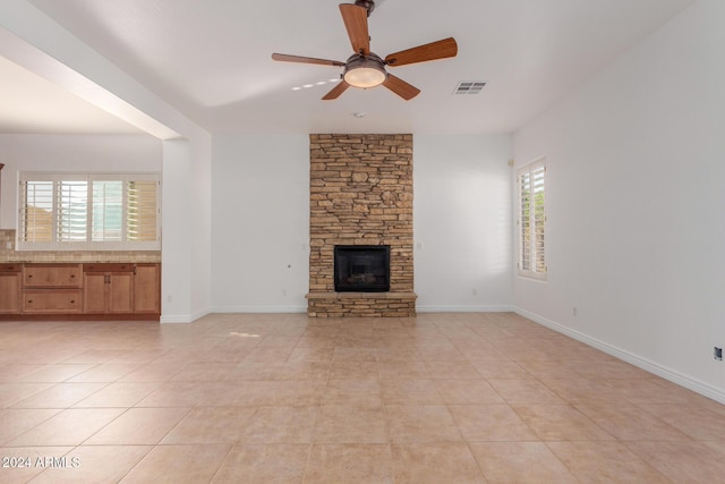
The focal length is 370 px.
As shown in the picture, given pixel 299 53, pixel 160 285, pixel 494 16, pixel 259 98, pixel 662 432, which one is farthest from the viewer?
pixel 160 285

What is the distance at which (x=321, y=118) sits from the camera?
552cm

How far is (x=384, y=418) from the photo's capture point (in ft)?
8.19

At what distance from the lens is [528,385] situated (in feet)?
10.1

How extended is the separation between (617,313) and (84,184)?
787cm

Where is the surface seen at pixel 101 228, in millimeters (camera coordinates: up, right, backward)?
(226, -4350, -6105)

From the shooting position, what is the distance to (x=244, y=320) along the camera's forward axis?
227 inches

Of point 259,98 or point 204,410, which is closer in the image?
point 204,410

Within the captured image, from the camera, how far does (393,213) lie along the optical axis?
639 cm

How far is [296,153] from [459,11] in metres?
3.98

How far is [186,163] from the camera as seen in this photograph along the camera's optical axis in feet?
18.5

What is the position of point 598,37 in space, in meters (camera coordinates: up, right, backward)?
(1.87, 2.17, -3.37)

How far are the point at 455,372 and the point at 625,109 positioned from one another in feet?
10.2

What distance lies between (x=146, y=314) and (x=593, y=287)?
629 cm

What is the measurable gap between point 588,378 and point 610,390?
0.28 m

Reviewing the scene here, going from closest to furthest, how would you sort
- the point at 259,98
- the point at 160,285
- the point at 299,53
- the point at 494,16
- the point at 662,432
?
the point at 662,432
the point at 494,16
the point at 299,53
the point at 259,98
the point at 160,285

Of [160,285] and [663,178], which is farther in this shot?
[160,285]

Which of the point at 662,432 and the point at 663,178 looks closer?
the point at 662,432

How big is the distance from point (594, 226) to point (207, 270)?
5.73 m

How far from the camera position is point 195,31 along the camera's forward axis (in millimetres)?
3234

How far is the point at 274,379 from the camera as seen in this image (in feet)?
10.7

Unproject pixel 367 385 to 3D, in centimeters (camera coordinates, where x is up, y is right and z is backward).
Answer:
(-121, 4, -307)

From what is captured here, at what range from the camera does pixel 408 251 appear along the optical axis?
6379 millimetres
